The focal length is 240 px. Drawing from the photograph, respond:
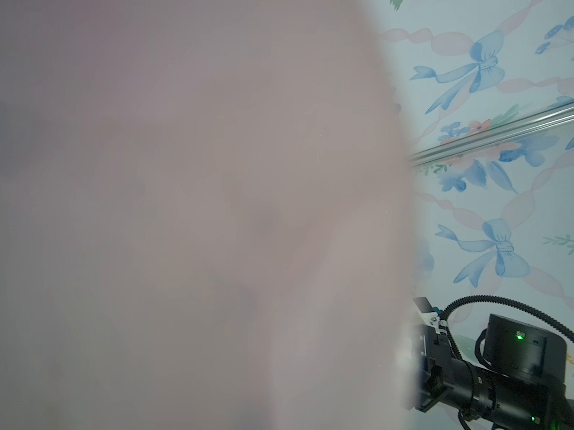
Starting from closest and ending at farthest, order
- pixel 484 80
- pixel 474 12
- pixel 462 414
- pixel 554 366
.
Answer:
pixel 554 366, pixel 462 414, pixel 474 12, pixel 484 80

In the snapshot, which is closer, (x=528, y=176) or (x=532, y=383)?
(x=532, y=383)

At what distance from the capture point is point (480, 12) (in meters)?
0.442

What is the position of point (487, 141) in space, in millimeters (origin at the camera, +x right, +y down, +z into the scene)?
(560, -191, 701)

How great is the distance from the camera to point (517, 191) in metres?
0.653

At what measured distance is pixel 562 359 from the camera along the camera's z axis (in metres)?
0.286

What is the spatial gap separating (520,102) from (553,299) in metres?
0.438

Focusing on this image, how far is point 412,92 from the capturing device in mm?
584

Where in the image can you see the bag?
(161, 204)

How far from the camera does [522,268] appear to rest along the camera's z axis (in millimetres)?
602

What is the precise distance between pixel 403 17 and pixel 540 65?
34.3 cm

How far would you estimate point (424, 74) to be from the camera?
543 mm

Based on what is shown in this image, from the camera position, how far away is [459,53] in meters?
0.503

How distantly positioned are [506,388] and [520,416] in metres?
0.027

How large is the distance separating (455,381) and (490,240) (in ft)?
1.626

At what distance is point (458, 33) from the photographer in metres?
0.469

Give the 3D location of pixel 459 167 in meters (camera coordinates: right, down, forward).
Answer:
(0.511, -0.132, 0.741)

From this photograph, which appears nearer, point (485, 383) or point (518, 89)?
point (485, 383)
